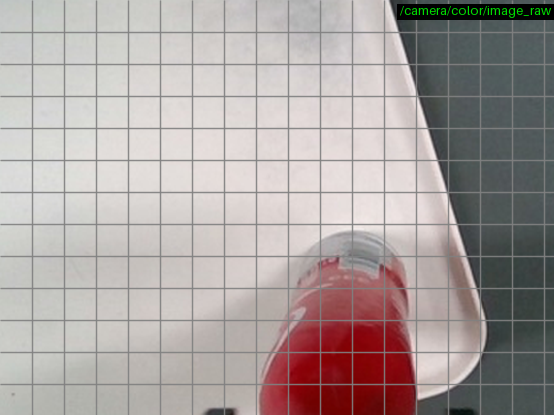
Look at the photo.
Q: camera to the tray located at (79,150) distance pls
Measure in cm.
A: The depth is 30.8 centimeters.
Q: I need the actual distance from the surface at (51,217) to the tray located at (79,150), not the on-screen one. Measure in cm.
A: About 3.5 centimeters, straight-line.
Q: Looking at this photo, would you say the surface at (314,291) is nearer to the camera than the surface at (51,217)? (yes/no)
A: Yes
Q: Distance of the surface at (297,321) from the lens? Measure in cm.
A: 22.0 centimeters from the camera.
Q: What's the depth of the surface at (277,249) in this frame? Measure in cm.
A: Its depth is about 30.5 centimeters.
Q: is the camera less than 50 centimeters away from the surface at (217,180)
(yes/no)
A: Yes
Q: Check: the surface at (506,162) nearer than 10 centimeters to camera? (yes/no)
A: No
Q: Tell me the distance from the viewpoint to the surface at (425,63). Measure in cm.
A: The camera is 27.9 centimeters from the surface at (425,63).
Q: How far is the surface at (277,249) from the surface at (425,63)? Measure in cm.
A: They're about 10.8 centimeters apart.
